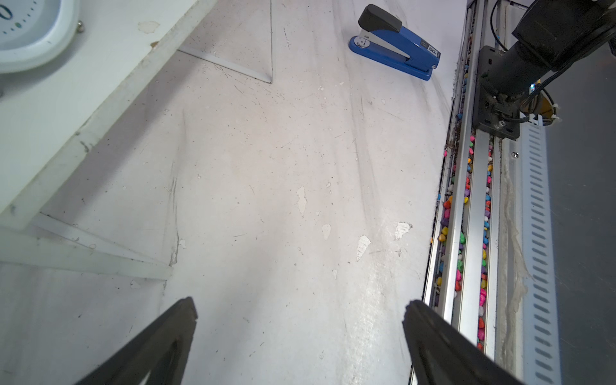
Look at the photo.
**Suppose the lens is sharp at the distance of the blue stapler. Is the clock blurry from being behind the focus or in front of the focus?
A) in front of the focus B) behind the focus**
A)

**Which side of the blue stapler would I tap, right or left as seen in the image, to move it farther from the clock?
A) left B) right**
A)

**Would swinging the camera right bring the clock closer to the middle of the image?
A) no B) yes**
A)

